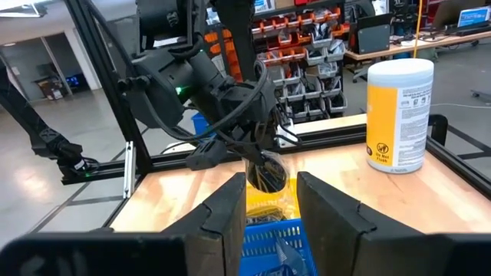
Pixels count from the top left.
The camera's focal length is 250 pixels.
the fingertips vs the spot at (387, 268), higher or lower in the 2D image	higher
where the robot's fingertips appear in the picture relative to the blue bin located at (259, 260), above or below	above
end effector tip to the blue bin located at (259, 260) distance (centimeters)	32.5
